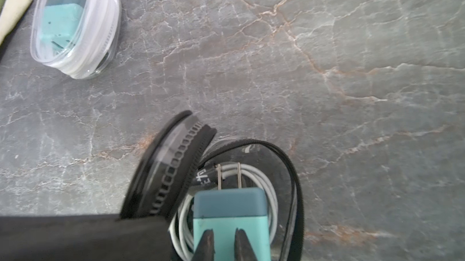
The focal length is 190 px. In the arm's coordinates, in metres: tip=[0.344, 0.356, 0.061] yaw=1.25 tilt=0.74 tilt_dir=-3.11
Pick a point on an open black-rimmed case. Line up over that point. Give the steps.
Open black-rimmed case: at (298, 204)
Where the gripper would land: (241, 222)
Offset right in the image: about 0.039 m
Offset up in the image: about 0.015 m
Image right, in the arm's axes = (cos(yaw), sin(yaw)) = (cos(1.25), sin(1.25)) = (0.315, 0.949)
Image up, in the arm's axes = (-sin(yaw), cos(yaw)) = (-0.949, 0.315)
Move = offset right * image right + offset up * image up = 0.039 * (0.315, 0.949) + 0.015 * (-0.949, 0.315) = (-0.002, 0.042) m
Target = tip + move = (0.344, 0.356) + (-0.002, 0.042) = (0.342, 0.398) m
Distance to move = sqrt((-0.002)^2 + 0.042^2) = 0.042 m
Already lined up (within 0.02 m)? 0.042 >= 0.02, so no
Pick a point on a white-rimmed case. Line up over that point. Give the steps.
White-rimmed case: at (76, 22)
Where the gripper would land: (241, 222)
Offset right in the image: about -0.147 m
Offset up in the image: about 0.161 m
Image right, in the arm's axes = (cos(yaw), sin(yaw)) = (cos(1.25), sin(1.25)) = (0.315, 0.949)
Image up, in the arm's axes = (-sin(yaw), cos(yaw)) = (-0.949, 0.315)
Move = offset right * image right + offset up * image up = -0.147 * (0.315, 0.949) + 0.161 * (-0.949, 0.315) = (-0.199, -0.089) m
Target = tip + move = (0.344, 0.356) + (-0.199, -0.089) = (0.145, 0.267) m
Distance to move = sqrt((-0.199)^2 + (-0.089)^2) = 0.218 m
Already lined up (within 0.02 m)? 0.218 >= 0.02, so no
